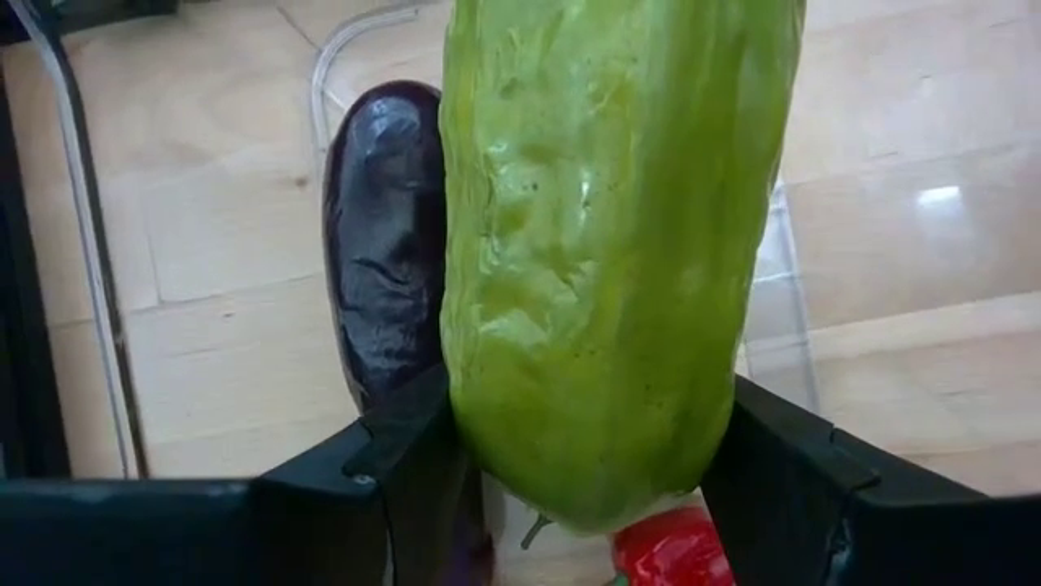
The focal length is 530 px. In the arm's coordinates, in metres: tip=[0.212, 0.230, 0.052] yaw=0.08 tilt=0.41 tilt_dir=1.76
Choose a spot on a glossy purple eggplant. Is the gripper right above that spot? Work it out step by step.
Glossy purple eggplant: pixel (387, 236)
Spot straight below the gripper: (573, 390)
Gap right in the image ≈ -0.047 m
Gap up in the image ≈ 0.038 m
Image right, in the arm's axes = (cos(yaw), sin(yaw)) = (cos(0.08), sin(0.08)) = (0.997, 0.080)
Image up, in the arm's axes = (-sin(yaw), cos(yaw)) = (-0.080, 0.997)
Move = gap right * image right + gap up * image up = -0.047 * (0.997, 0.080) + 0.038 * (-0.080, 0.997) = (-0.050, 0.034) m
Target = tip + move = (0.212, 0.230) + (-0.050, 0.034) = (0.162, 0.264) m
Length of the move = sqrt((-0.050)^2 + 0.034^2) = 0.060 m
Lined up (within 0.02 m)? 0.060 >= 0.02, so no
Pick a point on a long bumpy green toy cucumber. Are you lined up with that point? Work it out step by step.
Long bumpy green toy cucumber: pixel (610, 244)
Spot straight below the gripper: (573, 390)
Gap right in the image ≈ 0.004 m
Gap up in the image ≈ 0.024 m
Image right, in the arm's axes = (cos(yaw), sin(yaw)) = (cos(0.08), sin(0.08)) = (0.997, 0.080)
Image up, in the arm's axes = (-sin(yaw), cos(yaw)) = (-0.080, 0.997)
Move = gap right * image right + gap up * image up = 0.004 * (0.997, 0.080) + 0.024 * (-0.080, 0.997) = (0.002, 0.024) m
Target = tip + move = (0.212, 0.230) + (0.002, 0.024) = (0.214, 0.254) m
Length of the move = sqrt(0.002^2 + 0.024^2) = 0.024 m
Lined up (within 0.02 m)? 0.024 >= 0.02, so no
